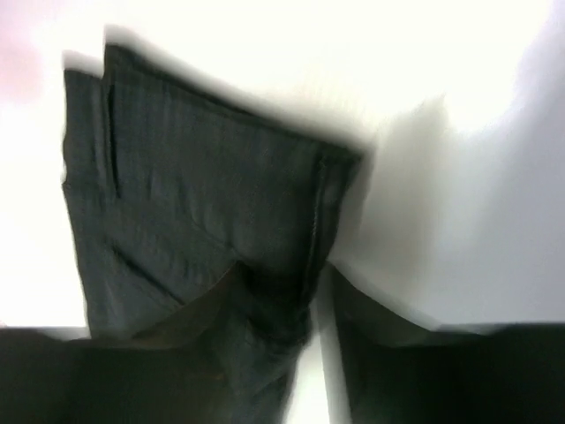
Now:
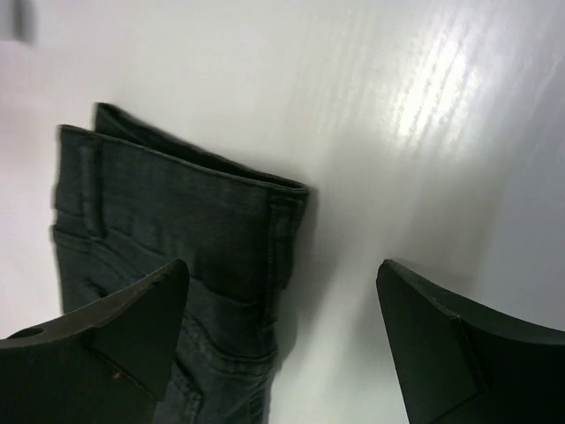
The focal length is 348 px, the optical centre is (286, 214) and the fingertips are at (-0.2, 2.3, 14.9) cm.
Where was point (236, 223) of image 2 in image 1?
[278, 185]
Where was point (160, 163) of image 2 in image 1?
[185, 105]
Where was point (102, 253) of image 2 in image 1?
[118, 213]
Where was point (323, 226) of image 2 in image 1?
[374, 195]
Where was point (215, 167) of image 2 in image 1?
[253, 116]
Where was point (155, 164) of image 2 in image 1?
[179, 106]
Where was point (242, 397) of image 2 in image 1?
[272, 376]
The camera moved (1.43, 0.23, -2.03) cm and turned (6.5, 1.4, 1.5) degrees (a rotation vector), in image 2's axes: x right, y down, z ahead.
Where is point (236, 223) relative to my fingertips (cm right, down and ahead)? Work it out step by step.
Same point in image 1: (278, 185)
Lens distortion: small
With the camera's turn undone = (278, 185) rotated by (-6.5, -1.4, -1.5) degrees = (269, 225)
Shift in x = 269 − 236 = 33 px
Pixels from centre = 269 − 286 = -17 px
Depth = (focal length × move right − pixels from centre × move ahead) / shift = (348 × 1.43 − (-17) × (-2.03)) / 33 = (497.64 − 34.51) / 33 = 463.13 / 33 = 14.0 cm
Right of the camera = (x − centre x) × depth / focal length = (236 − 286) × 14.0 / 348 = -2.0 cm
Down from the camera = (y − centre y) × depth / focal length = (223 − 214) × 14.0 / 348 = 0.4 cm
From the fingertips = (right, down, depth) − fingertips = (-2.0, 0.4, 14.0) − (-0.2, 2.3, 14.9) = (-1.8, -1.9, -0.9) cm
Between the fingers? no
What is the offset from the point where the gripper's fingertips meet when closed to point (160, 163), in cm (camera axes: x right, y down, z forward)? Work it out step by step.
Same point in image 1: (185, 105)
Lens distortion: small
With the camera's turn undone = (185, 105) rotated by (-6.5, -1.4, -1.5) degrees = (176, 149)
Shift in x = 176 − 160 = 16 px
Pixels from centre = 176 − 286 = -110 px
Depth = (focal length × move right − pixels from centre × move ahead) / shift = (348 × 1.43 − (-110) × (-2.03)) / 16 = (497.64 − 223.3) / 16 = 274.34 / 16 = 17.1 cm
Right of the camera = (x − centre x) × depth / focal length = (160 − 286) × 17.1 / 348 = -6.2 cm
Down from the camera = (y − centre y) × depth / focal length = (163 − 214) × 17.1 / 348 = -2.5 cm
From the fingertips = (right, down, depth) − fingertips = (-6.2, -2.5, 17.1) − (-0.2, 2.3, 14.9) = (-6.0, -4.8, 2.2) cm
Between the fingers? no
